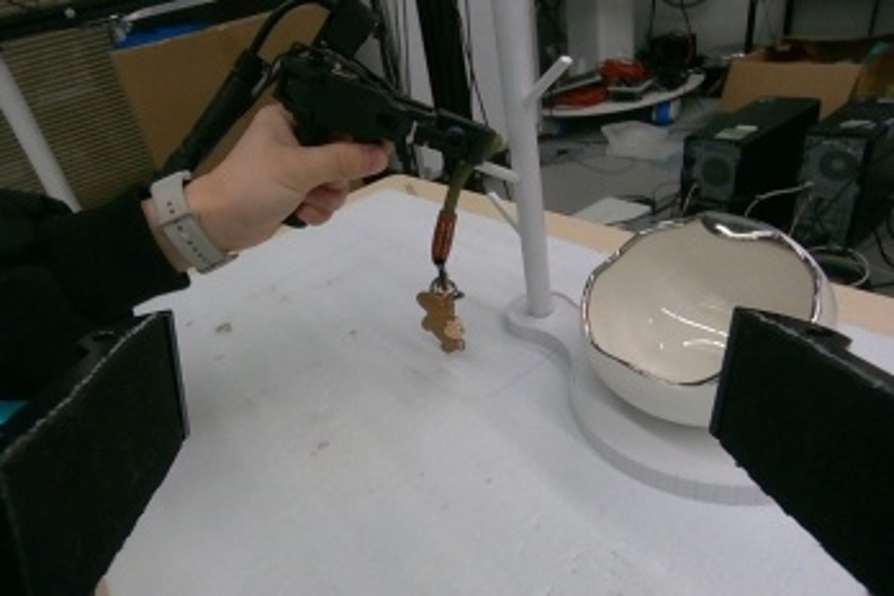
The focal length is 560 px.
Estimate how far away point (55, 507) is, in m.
0.06
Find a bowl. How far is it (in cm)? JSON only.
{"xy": [707, 263], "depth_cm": 35.2}
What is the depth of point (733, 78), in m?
2.53
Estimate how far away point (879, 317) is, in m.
0.41
